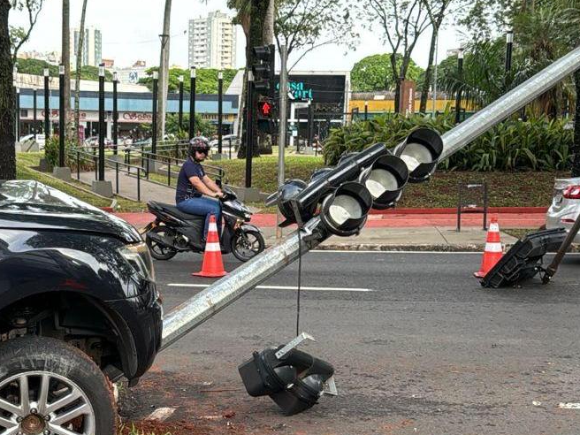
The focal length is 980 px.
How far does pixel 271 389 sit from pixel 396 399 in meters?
1.03

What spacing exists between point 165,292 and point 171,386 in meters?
4.10

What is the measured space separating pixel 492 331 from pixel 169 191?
18637 mm

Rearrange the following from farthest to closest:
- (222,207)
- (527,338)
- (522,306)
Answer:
(222,207), (522,306), (527,338)

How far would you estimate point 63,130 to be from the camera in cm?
2640

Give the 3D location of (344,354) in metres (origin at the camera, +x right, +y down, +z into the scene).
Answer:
(0.41, 1.06, 7.62)

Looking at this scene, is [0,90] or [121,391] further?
[0,90]

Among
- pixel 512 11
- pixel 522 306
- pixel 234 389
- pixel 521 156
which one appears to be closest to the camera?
pixel 234 389

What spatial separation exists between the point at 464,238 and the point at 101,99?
35.9ft

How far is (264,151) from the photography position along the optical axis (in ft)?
120

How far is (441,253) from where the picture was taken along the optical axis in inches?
599

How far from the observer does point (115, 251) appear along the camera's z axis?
4.49 metres

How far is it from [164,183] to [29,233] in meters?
25.2

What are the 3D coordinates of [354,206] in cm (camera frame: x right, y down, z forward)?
(34, -6, 532)

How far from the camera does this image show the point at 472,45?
1271 inches

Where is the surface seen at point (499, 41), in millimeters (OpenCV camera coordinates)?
(6360, -5405, 30902)

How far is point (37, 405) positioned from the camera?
4207 mm

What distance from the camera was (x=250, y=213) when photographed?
1315cm

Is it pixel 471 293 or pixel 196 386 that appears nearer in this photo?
pixel 196 386

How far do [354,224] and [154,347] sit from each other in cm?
134

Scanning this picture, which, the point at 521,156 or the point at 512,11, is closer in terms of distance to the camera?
the point at 521,156

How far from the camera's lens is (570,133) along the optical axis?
79.6ft

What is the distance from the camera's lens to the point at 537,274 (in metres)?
11.8
